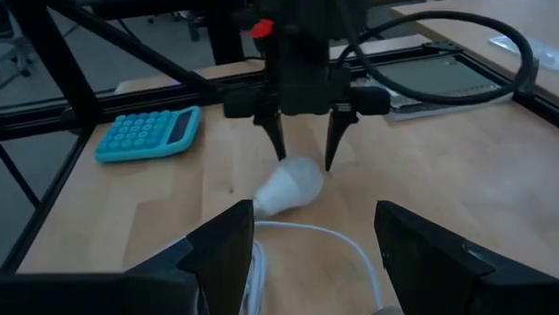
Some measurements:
- depth to the spot at <271, 7>: 25.2 centimeters
- depth at the spot at <52, 213>: 38.8 centimeters
- z offset the spot at <16, 70> from the spot at <244, 97>: 246.5 centimeters
- range to the spot at <137, 214>: 37.5 centimeters
- depth to the spot at <96, 134>: 52.7 centimeters
- distance from the spot at <137, 214> to the spot at <244, 97>: 19.7 centimeters
- the spot at <135, 127> distance to camera: 48.1 centimeters
